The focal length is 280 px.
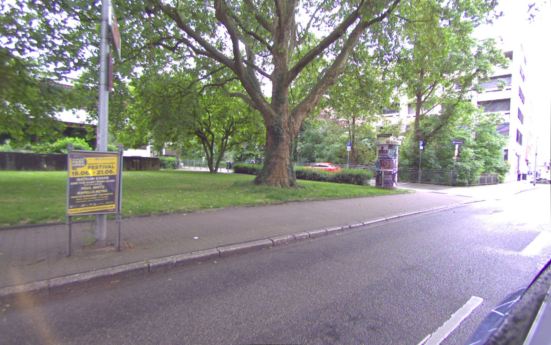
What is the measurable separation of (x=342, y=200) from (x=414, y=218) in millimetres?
2872

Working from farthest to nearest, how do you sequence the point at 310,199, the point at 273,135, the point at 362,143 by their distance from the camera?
1. the point at 362,143
2. the point at 273,135
3. the point at 310,199

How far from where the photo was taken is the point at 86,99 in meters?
13.9

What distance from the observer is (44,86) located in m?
10.9

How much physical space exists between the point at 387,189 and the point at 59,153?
2319 cm

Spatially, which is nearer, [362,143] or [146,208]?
[146,208]

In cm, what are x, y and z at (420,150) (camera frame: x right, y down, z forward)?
(1320, -158, 2523)

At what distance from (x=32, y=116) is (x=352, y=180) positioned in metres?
19.2

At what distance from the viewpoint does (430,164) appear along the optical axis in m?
27.3

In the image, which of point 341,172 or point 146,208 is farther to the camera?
point 341,172

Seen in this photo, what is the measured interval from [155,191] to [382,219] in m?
7.76

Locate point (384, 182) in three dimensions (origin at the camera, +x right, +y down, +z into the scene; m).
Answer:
(6.49, 0.73, 16.37)

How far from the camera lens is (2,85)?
35.4ft

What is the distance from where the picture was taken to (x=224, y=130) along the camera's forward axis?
1189 inches

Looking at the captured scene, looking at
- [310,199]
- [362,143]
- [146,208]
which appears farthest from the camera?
[362,143]

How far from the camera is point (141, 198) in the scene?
27.8 ft

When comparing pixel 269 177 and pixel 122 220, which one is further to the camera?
pixel 269 177

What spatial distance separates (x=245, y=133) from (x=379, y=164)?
15.4m

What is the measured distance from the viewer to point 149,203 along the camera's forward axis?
7779mm

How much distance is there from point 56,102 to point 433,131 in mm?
26618

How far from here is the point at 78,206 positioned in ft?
13.8

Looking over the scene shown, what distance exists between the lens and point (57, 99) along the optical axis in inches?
461

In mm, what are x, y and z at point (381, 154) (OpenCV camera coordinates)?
(6336, -818, 16485)
